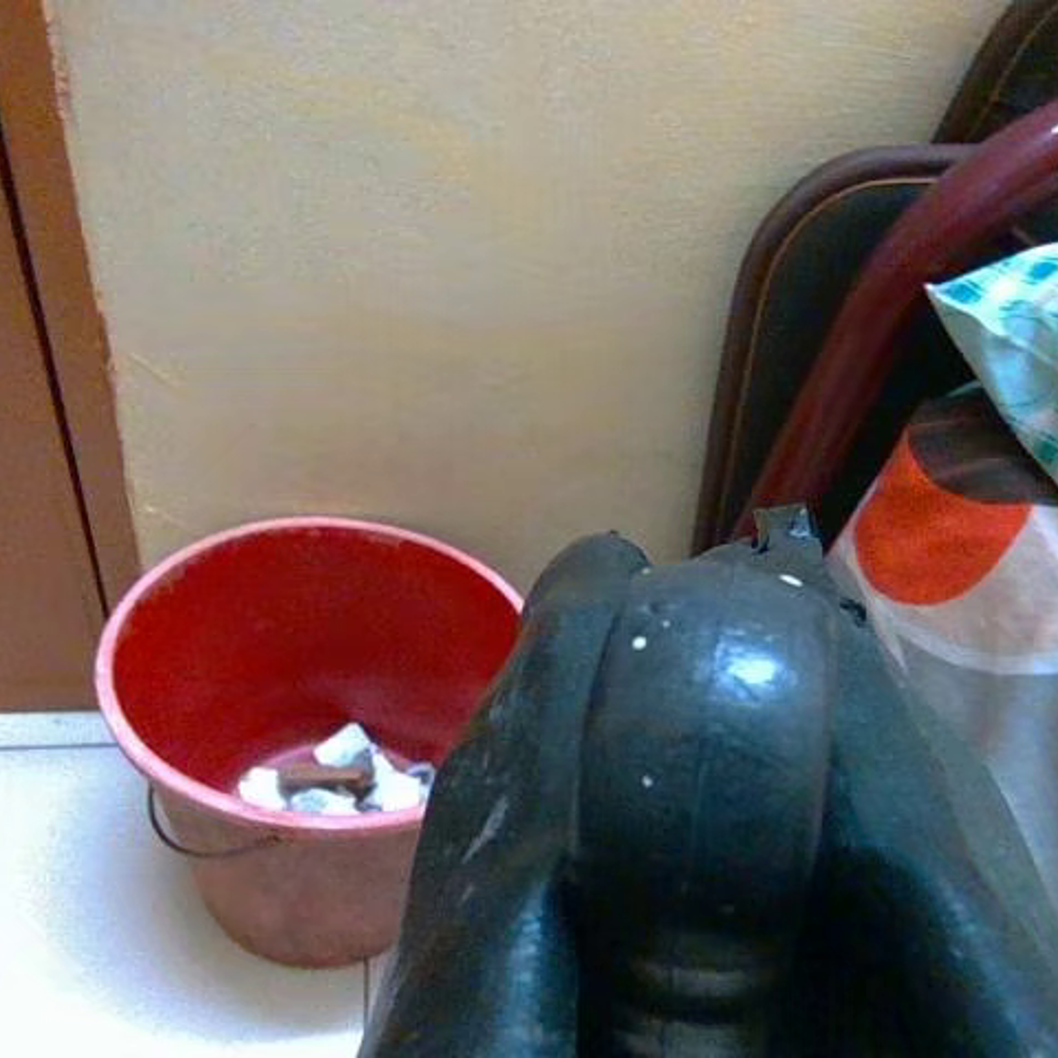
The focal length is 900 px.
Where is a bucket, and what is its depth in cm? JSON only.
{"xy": [285, 629], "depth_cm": 74.3}
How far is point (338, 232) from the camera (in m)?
0.575
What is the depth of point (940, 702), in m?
0.477
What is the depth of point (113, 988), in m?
0.692
